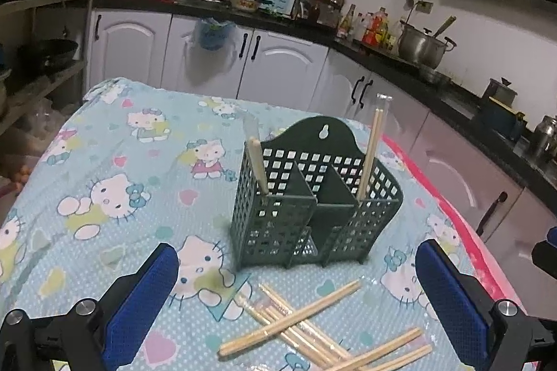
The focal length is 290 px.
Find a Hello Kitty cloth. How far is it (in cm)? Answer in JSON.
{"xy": [146, 171], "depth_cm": 39.6}
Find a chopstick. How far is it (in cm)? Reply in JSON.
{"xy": [344, 367], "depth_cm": 22.5}
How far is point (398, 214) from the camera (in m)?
0.49
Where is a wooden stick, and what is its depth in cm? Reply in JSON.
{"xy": [260, 335], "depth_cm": 23.2}
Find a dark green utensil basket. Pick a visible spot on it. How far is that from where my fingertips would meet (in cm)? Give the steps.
Where the fingertips would meet: at (292, 244), depth: about 13.1 cm
Dark green utensil basket: at (310, 220), depth: about 30.6 cm
Ahead = object depth - fingertip depth = 30.6 - 13.1 = 17.5 cm
Right of the fingertips: about 1.9 cm
Down from the fingertips: about 2.0 cm
Distance = sqrt(ahead^2 + right^2 + down^2) = sqrt(17.5^2 + 1.9^2 + 2.0^2) = 17.7 cm
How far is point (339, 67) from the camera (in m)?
1.36
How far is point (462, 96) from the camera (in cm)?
115.4
